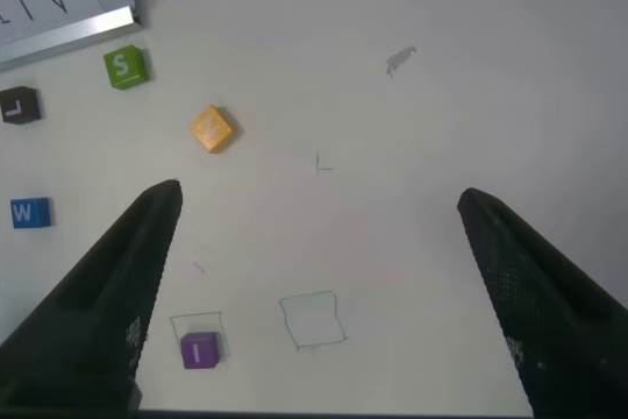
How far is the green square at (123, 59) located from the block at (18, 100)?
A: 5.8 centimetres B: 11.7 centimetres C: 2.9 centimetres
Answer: B
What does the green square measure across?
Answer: 3.2 centimetres.
